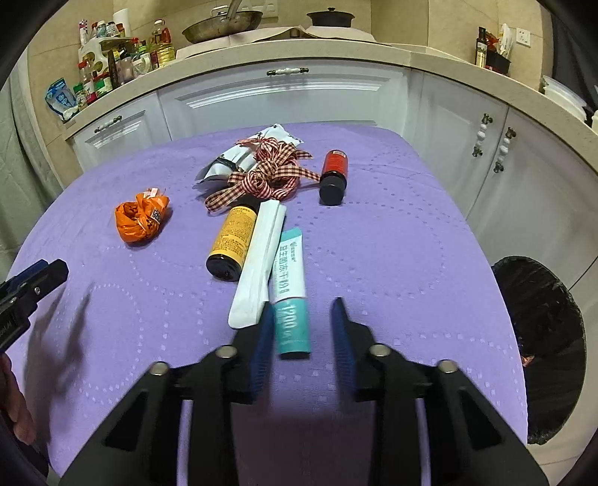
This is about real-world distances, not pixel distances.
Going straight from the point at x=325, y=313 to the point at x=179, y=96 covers 28.0 in.
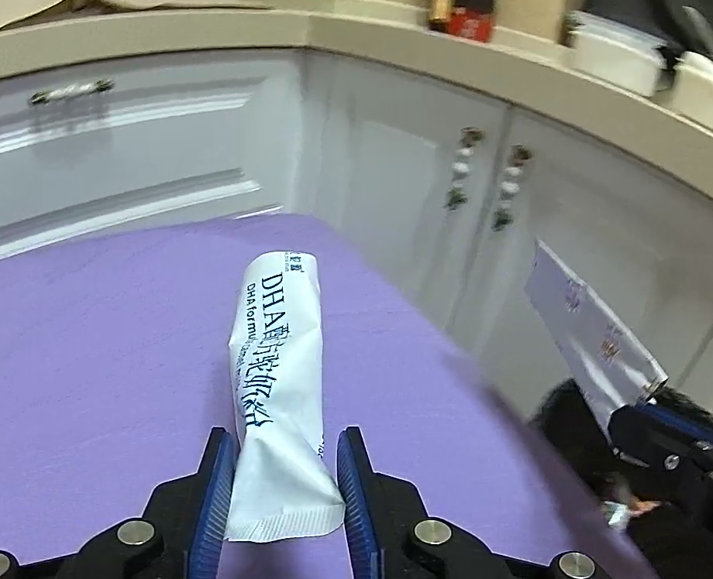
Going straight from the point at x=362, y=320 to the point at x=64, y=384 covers 7.3 in.
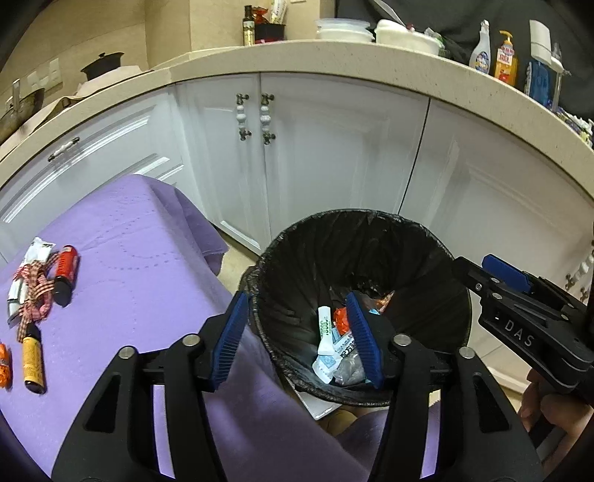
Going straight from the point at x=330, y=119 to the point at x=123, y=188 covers 14.4 in.
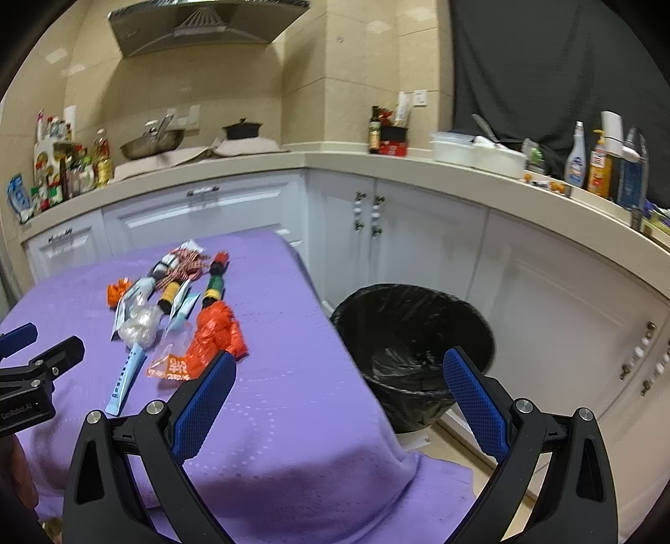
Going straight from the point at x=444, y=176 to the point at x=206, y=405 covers 20.9 in.
